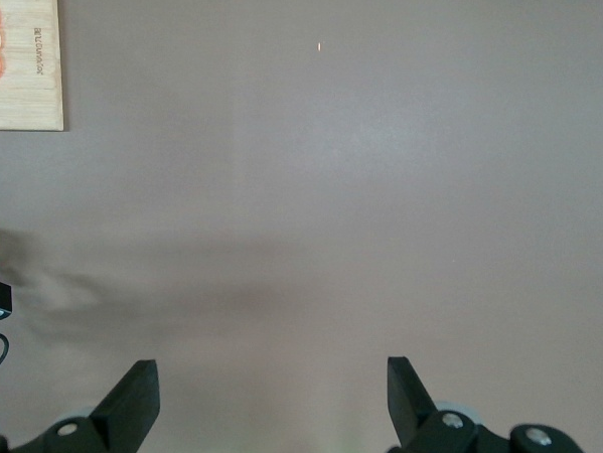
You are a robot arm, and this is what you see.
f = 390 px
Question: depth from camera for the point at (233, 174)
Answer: That's 25.2in.

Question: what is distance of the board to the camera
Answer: I'd estimate 23.8in.

